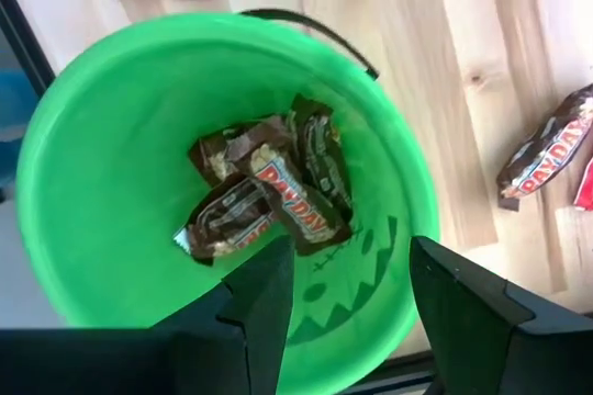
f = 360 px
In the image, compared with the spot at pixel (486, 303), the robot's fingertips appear higher.
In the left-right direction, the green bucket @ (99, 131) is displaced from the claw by 11 centimetres left.
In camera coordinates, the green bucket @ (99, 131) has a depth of 15 centimetres.
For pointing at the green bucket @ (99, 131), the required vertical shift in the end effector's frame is up.
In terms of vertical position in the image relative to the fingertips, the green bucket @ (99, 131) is further up.
